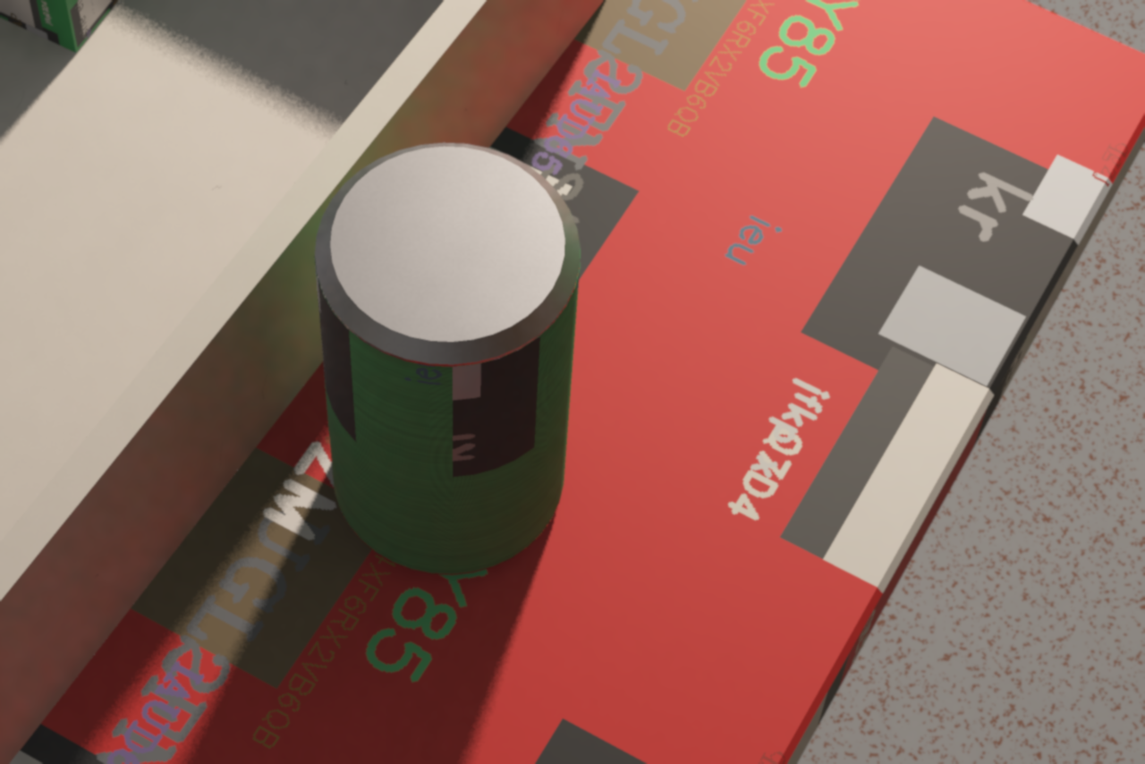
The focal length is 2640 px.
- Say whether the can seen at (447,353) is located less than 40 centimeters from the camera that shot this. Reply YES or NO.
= NO.
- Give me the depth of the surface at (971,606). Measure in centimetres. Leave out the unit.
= 152.0
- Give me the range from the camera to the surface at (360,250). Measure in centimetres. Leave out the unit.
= 65.2
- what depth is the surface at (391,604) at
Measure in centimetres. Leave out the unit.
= 73.8
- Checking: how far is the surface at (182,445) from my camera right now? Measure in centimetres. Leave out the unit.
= 71.0
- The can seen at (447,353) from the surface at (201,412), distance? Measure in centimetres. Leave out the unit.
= 10.0
